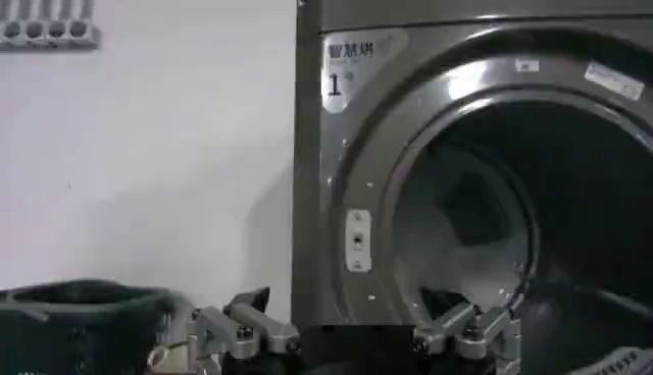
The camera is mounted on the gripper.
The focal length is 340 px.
For this image, determine the depth of the spot at (82, 25). Round it.
=> approx. 18 inches
Estimate the camera's range to the spot at (83, 269). Round it.
=> approx. 16 inches
From where this photo was taken, how far away is the spot at (66, 261)? Round it.
=> approx. 16 inches
please estimate depth for the spot at (82, 59)
Round it.
=> approx. 18 inches
how far between the spot at (83, 269) and the spot at (66, 261)
Round it.
=> approx. 1 inch
